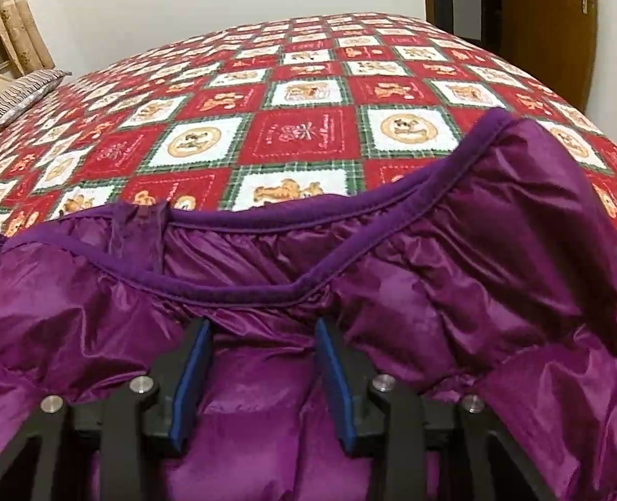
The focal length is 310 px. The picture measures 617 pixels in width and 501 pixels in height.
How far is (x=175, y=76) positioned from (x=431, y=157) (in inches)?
19.09

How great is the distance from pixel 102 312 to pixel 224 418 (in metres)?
0.068

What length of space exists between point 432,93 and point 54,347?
0.385 metres

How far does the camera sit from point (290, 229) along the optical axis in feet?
0.423

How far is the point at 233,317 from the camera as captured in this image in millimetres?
114

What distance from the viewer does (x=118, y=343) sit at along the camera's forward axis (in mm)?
100

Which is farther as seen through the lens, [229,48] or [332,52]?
[229,48]

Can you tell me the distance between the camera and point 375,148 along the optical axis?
227mm

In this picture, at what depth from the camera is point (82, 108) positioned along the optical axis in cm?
46.6

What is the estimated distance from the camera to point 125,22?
4.452 ft

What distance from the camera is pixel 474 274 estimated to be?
0.360ft

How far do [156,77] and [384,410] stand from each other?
2.186 ft

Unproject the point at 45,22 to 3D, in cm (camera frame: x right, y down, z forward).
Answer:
(-161.1, -151.4, 101.6)

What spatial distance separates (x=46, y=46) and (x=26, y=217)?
6.745ft

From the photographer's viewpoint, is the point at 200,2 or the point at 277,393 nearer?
the point at 277,393

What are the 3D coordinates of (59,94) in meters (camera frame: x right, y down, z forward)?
(-0.938, -0.620, 0.795)

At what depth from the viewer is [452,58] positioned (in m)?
0.399

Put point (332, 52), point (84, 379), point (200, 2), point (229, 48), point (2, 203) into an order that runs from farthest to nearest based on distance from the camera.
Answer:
point (200, 2), point (229, 48), point (332, 52), point (2, 203), point (84, 379)

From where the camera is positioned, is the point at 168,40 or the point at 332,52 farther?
the point at 168,40

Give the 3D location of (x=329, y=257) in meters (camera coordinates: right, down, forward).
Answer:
(0.008, 0.003, 0.121)

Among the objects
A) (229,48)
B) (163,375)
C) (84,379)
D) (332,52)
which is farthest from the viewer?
(229,48)

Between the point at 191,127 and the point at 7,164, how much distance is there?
445mm

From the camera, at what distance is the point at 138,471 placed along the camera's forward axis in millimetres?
41
